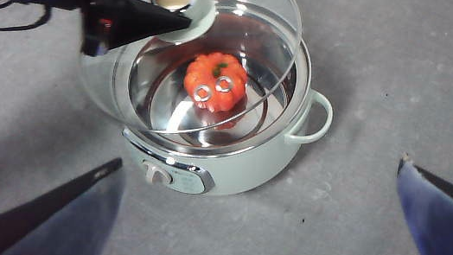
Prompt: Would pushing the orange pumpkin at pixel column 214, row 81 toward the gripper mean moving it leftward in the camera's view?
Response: no

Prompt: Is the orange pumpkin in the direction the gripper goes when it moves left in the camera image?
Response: yes

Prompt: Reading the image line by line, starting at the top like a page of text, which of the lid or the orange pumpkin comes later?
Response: the orange pumpkin

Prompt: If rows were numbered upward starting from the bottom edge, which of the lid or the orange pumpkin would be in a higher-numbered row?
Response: the lid

